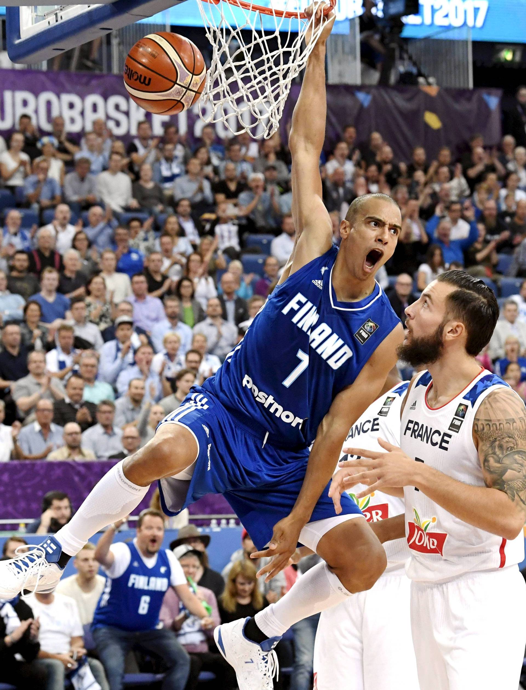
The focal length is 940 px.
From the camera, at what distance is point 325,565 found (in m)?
4.53

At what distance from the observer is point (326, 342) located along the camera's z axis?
4375 millimetres

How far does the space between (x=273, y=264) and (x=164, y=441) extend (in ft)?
28.2

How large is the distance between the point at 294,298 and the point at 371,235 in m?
0.46

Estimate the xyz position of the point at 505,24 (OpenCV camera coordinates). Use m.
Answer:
(4.77, -6.31, 18.39)

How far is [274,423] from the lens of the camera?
14.6 ft

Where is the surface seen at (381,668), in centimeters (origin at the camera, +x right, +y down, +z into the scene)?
(62, 169, 489)

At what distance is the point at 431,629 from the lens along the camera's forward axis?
3963 millimetres

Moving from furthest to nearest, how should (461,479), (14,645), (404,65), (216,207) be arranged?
(404,65), (216,207), (14,645), (461,479)

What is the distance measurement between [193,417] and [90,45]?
11915mm

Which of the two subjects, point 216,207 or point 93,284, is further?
point 216,207

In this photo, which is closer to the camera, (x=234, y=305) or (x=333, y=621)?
(x=333, y=621)

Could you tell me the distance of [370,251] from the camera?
4.34 metres

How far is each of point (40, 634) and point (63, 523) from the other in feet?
3.01

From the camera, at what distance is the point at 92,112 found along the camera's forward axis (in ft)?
46.3

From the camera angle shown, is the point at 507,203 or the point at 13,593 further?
the point at 507,203

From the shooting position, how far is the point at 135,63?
5.10 m

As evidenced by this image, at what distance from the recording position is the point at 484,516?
11.9ft

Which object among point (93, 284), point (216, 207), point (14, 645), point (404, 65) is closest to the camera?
point (14, 645)

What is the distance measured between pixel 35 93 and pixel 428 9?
312 inches

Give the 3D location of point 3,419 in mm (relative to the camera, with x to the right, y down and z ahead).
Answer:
(-2626, 753, 9477)

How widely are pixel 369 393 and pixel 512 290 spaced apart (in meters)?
10.4

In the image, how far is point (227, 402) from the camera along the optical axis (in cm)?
450
